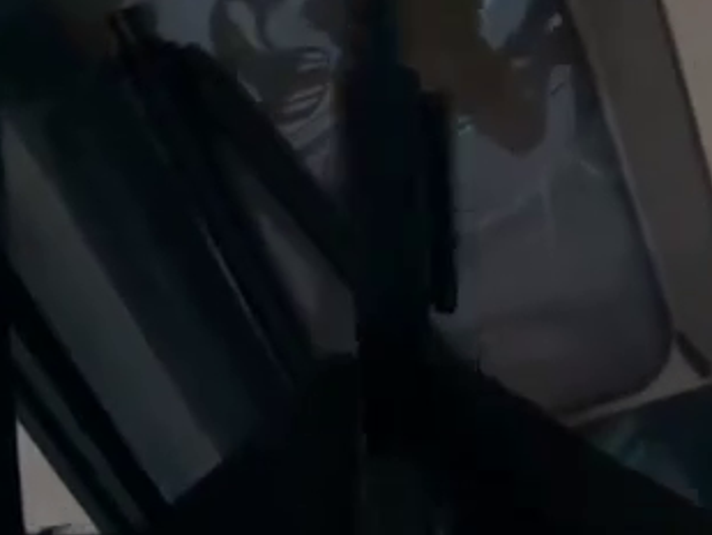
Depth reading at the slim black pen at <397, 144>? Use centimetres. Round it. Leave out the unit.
9
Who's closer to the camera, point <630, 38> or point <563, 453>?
point <563, 453>
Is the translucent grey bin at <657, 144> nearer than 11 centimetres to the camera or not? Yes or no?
No.
